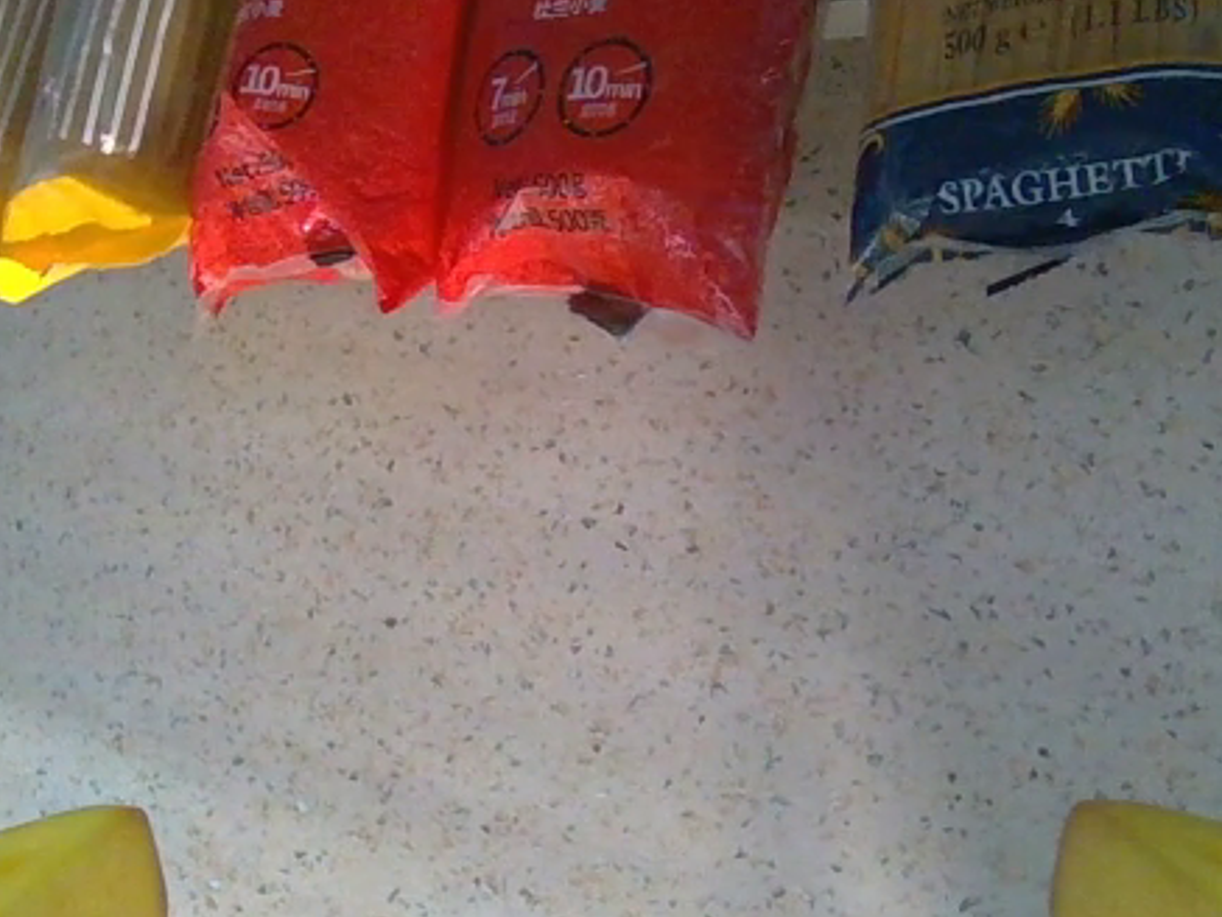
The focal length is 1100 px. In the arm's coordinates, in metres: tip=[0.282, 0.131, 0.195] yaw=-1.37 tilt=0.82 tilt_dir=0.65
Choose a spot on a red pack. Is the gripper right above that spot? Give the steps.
Red pack: at (636, 62)
Where the gripper would land: (936, 780)
Error right in the picture ≈ -0.031 m
Error up in the picture ≈ 0.139 m
Picture right, in the arm's axes = (cos(yaw), sin(yaw)) = (cos(-1.37), sin(-1.37)) = (0.199, -0.980)
Picture up, in the arm's axes = (-sin(yaw), cos(yaw)) = (0.980, 0.199)
Move = error right × picture right + error up × picture up = -0.031 × (0.199, -0.980) + 0.139 × (0.980, 0.199) = (0.130, 0.058) m
Target = tip + move = (0.282, 0.131) + (0.130, 0.058) = (0.412, 0.189) m
Length of the move = √(0.130² + 0.058²) = 0.142 m
Lined up (within 0.02 m)? 0.142 ≥ 0.02, so no
